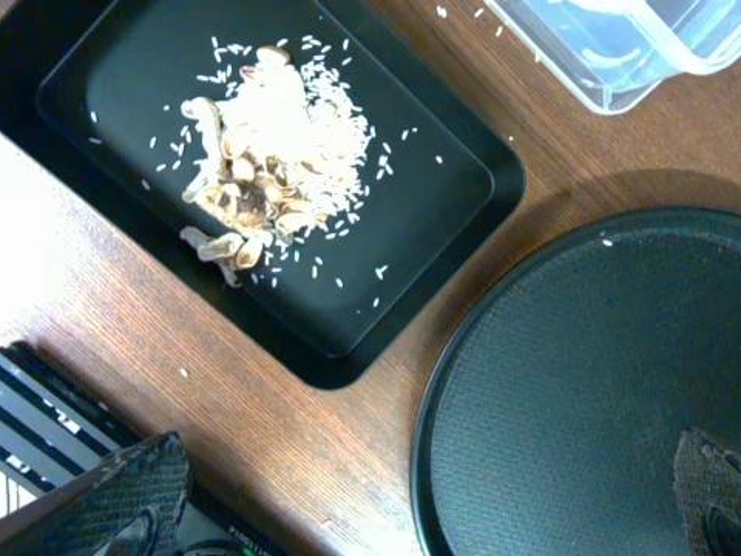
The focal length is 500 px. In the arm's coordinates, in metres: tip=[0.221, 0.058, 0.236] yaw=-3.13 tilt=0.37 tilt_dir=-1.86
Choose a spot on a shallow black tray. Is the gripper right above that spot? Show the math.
Shallow black tray: pixel (74, 56)
Where the gripper would land: (392, 289)
Gap right in the image: about -0.194 m
Gap up in the image: about 0.143 m
Image right, in the arm's axes = (cos(yaw), sin(yaw)) = (cos(-3.13), sin(-3.13)) = (-1.000, -0.012)
Image up, in the arm's axes = (-sin(yaw), cos(yaw)) = (0.012, -1.000)
Move = gap right * image right + gap up * image up = -0.194 * (-1.000, -0.012) + 0.143 * (0.012, -1.000) = (0.196, -0.141) m
Goal = tip + move = (0.221, 0.058) + (0.196, -0.141) = (0.417, -0.083) m
Length of the move = sqrt(0.196^2 + (-0.141)^2) = 0.241 m
Lined up (within 0.02 m)? 0.241 >= 0.02, so no
